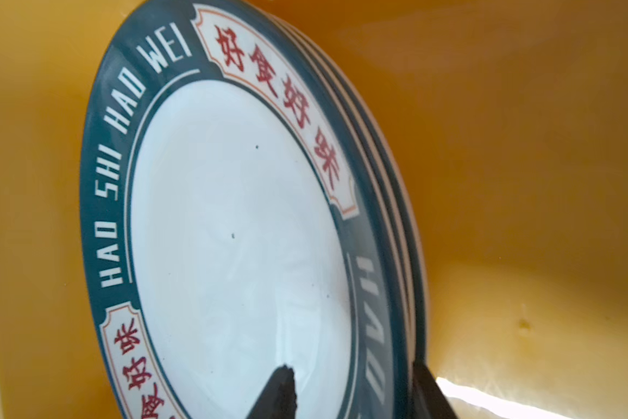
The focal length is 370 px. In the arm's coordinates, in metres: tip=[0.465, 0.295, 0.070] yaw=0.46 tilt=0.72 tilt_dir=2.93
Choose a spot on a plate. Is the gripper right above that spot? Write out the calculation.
Plate: pixel (255, 264)
Where the gripper would land: (362, 367)
Offset right in the picture ≈ -0.056 m
Offset up in the picture ≈ 0.016 m
Picture right, in the arm's axes = (cos(yaw), sin(yaw)) = (cos(0.46), sin(0.46)) = (0.896, 0.444)
Picture up, in the arm's axes = (-sin(yaw), cos(yaw)) = (-0.444, 0.896)
Move = offset right · picture right + offset up · picture up = -0.056 · (0.896, 0.444) + 0.016 · (-0.444, 0.896) = (-0.057, -0.011) m
Goal = tip + move = (0.465, 0.295) + (-0.057, -0.011) = (0.408, 0.284) m
Distance to move = √((-0.057)² + (-0.011)²) = 0.058 m
Lined up (within 0.02 m)? 0.058 ≥ 0.02, so no
